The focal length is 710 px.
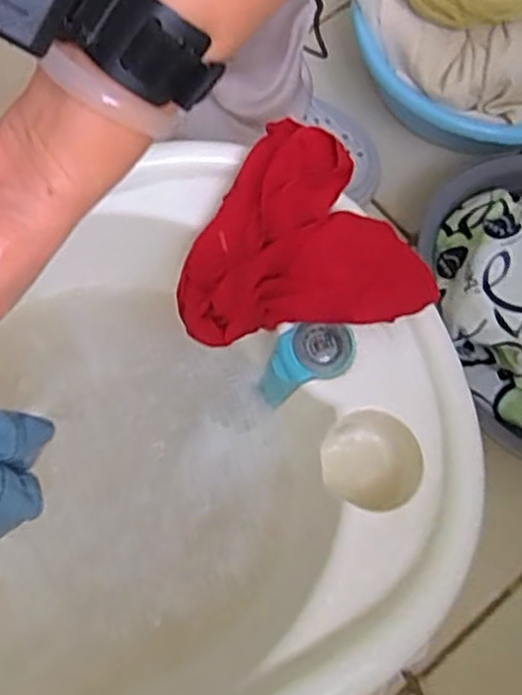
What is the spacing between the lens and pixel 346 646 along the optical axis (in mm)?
531

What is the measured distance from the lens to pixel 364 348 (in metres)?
0.57

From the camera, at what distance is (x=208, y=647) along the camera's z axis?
624mm

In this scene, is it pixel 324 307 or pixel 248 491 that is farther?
pixel 248 491

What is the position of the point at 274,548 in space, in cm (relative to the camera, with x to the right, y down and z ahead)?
(0.7, 16.2, 64.8)

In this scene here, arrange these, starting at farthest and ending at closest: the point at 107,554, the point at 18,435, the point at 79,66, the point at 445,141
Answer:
the point at 445,141, the point at 107,554, the point at 18,435, the point at 79,66

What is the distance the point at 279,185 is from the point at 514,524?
43.7cm

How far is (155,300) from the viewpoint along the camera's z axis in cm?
67.0

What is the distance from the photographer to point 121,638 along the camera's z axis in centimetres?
63.1

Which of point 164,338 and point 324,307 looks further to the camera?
point 164,338

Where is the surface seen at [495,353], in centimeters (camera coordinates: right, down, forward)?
(21.3, -0.1, 70.1)

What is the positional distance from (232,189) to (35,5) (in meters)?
0.34

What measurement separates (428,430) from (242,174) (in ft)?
0.78

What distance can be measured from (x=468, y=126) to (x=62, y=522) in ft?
1.84

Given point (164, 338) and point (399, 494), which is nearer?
point (399, 494)

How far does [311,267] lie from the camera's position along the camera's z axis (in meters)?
0.55

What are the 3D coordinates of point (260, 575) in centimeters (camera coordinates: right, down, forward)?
(-0.5, 18.2, 64.1)

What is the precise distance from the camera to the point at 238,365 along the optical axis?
68.2 centimetres

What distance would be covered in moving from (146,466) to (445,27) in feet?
1.79

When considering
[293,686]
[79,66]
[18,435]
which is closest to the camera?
[79,66]

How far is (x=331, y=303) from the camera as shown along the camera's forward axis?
1.785 ft

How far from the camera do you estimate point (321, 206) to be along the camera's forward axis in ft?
1.82

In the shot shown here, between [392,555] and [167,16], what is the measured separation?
0.40 metres
